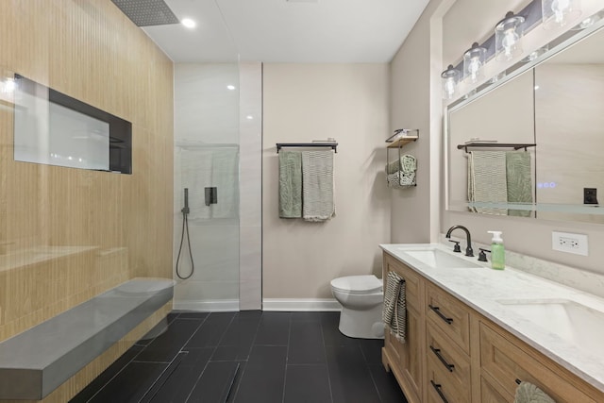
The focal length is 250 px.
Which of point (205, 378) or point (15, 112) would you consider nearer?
point (15, 112)

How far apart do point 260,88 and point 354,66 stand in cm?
105

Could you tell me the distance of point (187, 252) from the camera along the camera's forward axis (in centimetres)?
173

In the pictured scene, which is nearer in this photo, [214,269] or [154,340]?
[154,340]

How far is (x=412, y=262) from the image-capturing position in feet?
4.57

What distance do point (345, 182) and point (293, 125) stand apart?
835mm

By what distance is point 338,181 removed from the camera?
273 centimetres

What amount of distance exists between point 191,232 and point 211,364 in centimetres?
93

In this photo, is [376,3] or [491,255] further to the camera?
[376,3]

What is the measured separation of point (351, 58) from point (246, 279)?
8.44 ft

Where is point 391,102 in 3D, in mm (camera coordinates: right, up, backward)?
(961, 1068, -2721)

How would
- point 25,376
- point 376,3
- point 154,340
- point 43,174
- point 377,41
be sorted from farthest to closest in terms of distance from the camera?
point 377,41 → point 376,3 → point 154,340 → point 43,174 → point 25,376

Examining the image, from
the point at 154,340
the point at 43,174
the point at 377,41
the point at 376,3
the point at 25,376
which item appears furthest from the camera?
the point at 377,41

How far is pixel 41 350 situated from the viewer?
104cm

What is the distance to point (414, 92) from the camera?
2168 millimetres

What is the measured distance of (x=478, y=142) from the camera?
1.53 m

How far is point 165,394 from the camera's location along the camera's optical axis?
1.44 meters

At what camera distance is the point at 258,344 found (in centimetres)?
208

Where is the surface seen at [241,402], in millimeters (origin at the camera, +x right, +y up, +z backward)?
(-369, -1217, -1529)

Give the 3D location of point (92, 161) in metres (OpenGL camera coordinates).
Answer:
(-1.20, 0.23, -1.45)

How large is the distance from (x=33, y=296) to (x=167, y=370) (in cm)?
82

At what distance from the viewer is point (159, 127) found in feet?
5.51

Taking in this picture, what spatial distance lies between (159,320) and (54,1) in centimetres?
178
